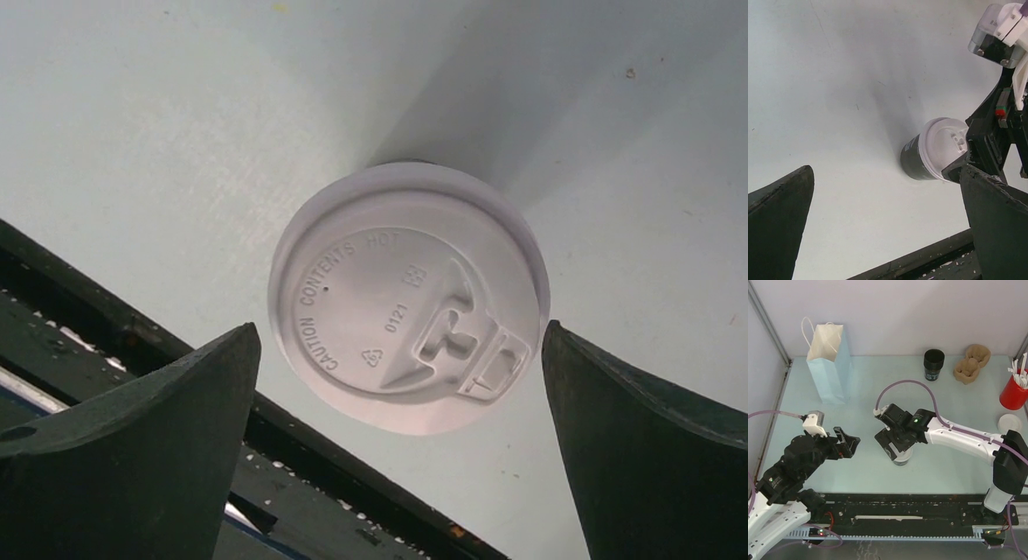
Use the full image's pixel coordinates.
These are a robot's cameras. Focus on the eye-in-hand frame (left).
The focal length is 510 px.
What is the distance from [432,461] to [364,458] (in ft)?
0.139

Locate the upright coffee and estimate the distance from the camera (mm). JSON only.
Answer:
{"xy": [409, 312], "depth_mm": 152}

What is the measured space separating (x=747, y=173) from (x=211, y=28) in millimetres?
250

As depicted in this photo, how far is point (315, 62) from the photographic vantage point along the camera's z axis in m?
0.218

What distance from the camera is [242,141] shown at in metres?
0.234

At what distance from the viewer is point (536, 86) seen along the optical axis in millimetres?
215

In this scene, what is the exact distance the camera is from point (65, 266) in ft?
0.887

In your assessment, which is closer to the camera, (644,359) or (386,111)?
(386,111)

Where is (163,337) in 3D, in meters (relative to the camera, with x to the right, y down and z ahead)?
(-0.116, 0.032, 0.286)

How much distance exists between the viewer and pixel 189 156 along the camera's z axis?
23.8cm

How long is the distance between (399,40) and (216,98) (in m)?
0.085

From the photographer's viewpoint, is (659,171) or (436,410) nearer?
(436,410)

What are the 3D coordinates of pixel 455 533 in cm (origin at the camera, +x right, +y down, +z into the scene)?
(5.6, 17.5, 34.3)

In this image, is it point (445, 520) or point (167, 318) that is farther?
point (445, 520)

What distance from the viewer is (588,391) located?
0.111 m

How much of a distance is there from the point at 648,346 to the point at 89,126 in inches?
11.81

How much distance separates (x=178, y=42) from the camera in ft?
0.715

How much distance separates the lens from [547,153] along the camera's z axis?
0.745 ft
